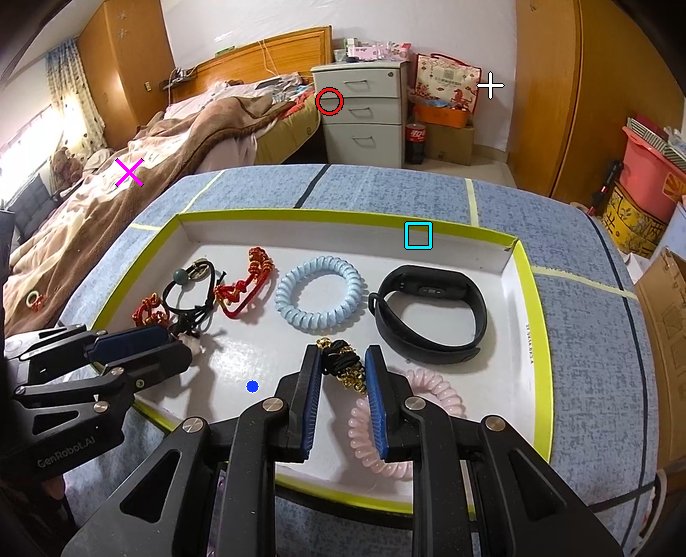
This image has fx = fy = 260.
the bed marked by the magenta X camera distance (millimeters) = 729
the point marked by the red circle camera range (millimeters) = 987
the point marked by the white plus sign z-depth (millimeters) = 965
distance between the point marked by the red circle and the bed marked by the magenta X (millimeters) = 924
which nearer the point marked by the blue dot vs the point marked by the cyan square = point marked by the blue dot
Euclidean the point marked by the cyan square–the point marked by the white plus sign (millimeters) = 1572
